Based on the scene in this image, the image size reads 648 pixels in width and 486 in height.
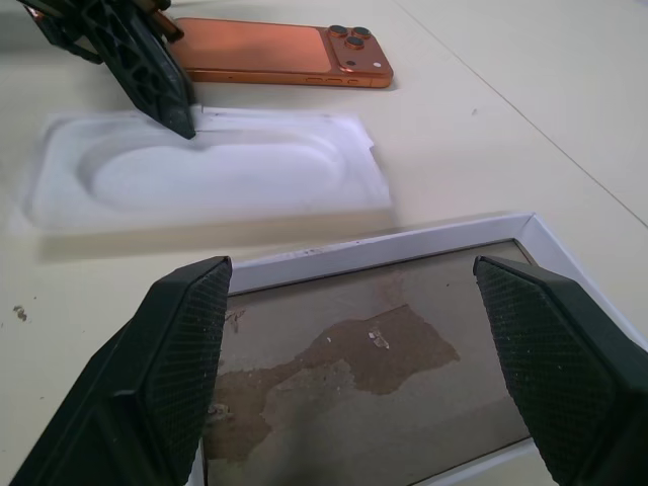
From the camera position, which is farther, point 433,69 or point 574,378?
point 433,69

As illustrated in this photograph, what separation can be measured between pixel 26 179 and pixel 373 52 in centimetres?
25.0

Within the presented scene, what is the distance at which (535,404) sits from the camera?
7.4 centimetres

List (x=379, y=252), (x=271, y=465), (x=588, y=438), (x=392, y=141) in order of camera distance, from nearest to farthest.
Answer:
(x=588, y=438) → (x=271, y=465) → (x=379, y=252) → (x=392, y=141)

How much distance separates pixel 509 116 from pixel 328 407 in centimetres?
25.9

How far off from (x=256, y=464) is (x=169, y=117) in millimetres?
172

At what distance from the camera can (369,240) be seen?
0.181 meters

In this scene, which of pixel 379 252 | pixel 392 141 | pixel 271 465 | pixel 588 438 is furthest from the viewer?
pixel 392 141

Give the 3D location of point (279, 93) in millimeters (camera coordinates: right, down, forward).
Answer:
(-26, -101, 270)

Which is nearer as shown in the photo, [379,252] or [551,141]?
[379,252]

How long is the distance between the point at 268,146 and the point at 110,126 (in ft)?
0.282

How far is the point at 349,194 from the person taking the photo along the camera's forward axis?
213 millimetres

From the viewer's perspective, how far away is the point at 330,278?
0.175 metres

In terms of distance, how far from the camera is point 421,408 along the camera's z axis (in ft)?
0.476

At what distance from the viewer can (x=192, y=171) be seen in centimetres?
20.5

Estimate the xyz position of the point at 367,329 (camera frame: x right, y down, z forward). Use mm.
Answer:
(20, 35, 163)

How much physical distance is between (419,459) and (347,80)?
9.57 inches

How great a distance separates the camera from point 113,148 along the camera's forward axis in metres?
0.205

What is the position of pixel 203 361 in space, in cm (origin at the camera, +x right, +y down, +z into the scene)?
(-2.2, 2.3, 7.7)

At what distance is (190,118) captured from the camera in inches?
8.37

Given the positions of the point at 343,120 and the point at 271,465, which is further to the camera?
the point at 343,120

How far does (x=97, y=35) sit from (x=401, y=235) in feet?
0.579

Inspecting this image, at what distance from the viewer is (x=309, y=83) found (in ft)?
0.920
